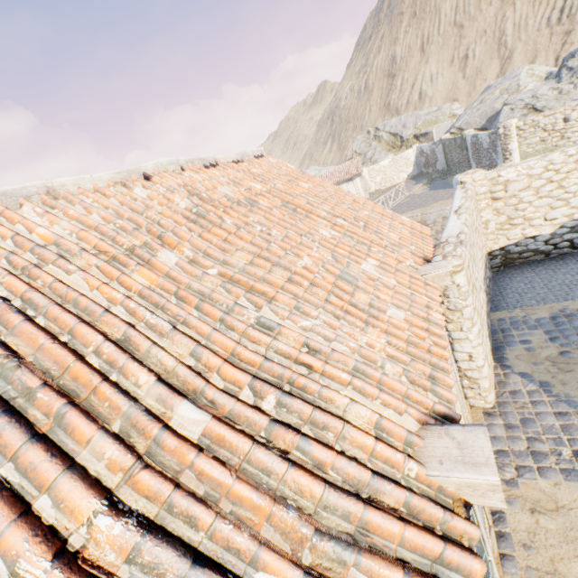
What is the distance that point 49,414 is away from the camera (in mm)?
1417

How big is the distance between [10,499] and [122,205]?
108 inches

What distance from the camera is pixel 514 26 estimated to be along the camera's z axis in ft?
139

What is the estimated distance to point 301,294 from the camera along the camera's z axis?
112 inches

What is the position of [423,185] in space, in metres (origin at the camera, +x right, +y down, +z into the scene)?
(12.07, -9.31, 26.02)

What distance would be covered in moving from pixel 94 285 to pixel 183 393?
1.10 m

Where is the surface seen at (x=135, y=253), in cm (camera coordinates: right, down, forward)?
(-136, -32, 256)

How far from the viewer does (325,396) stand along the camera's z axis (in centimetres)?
204

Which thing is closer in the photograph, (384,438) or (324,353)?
(384,438)

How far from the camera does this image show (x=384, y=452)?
6.03 ft

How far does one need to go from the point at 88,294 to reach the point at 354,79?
93.8 metres

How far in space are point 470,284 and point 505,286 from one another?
189 inches

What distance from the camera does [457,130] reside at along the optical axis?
1062 inches

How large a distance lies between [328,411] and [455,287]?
364 centimetres

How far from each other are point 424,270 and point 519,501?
11.3 feet

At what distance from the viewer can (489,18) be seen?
46.5m

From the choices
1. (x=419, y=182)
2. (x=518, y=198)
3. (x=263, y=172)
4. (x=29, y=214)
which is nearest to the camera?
(x=29, y=214)

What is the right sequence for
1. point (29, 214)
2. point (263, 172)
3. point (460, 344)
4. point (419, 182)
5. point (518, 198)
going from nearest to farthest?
point (29, 214)
point (460, 344)
point (263, 172)
point (518, 198)
point (419, 182)

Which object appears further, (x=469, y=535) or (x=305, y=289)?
(x=305, y=289)

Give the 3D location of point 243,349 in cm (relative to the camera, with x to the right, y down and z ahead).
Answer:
(-33, 44, 209)

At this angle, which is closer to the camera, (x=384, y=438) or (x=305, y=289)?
(x=384, y=438)

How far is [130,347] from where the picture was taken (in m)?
1.87

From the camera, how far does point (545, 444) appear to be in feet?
14.7
